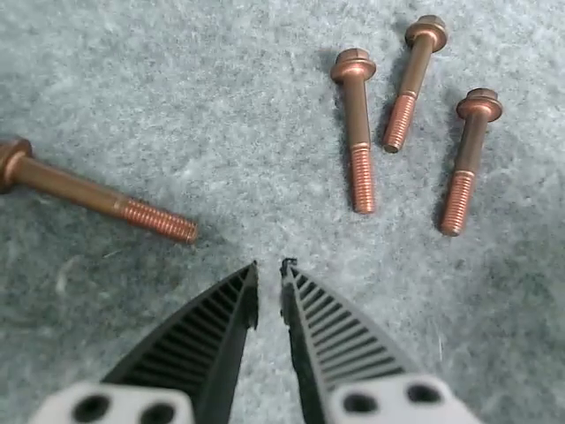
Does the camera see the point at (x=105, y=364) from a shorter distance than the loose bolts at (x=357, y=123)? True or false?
true
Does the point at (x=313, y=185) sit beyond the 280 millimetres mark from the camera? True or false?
false
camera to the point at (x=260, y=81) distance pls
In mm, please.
Maybe 176 millimetres.
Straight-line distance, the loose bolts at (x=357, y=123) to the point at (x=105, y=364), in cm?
I'd say 13.7 centimetres.
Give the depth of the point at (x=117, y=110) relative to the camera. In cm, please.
The point at (x=117, y=110) sits about 15.7 centimetres away.
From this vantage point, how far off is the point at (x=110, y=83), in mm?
I'd estimate 159 millimetres.
